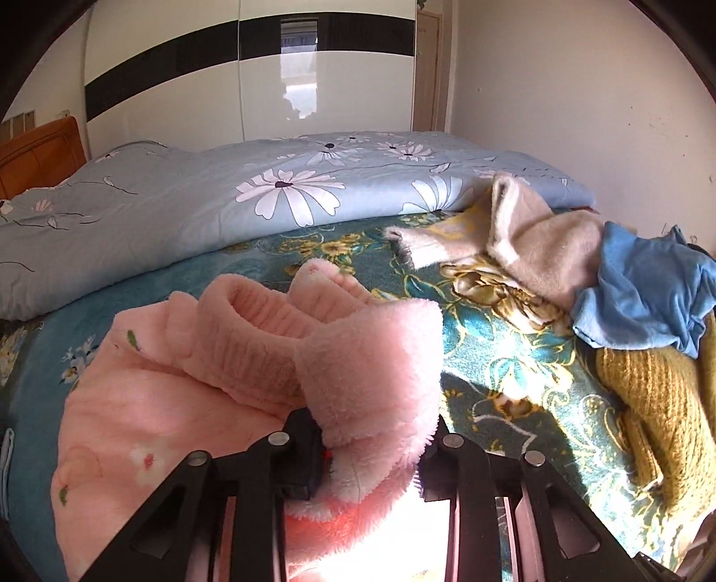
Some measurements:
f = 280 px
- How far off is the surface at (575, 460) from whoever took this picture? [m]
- ~0.15 m
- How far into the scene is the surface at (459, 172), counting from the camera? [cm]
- ~49 cm
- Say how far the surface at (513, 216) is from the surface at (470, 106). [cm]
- ~289 cm
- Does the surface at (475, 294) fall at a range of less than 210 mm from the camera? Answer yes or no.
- no
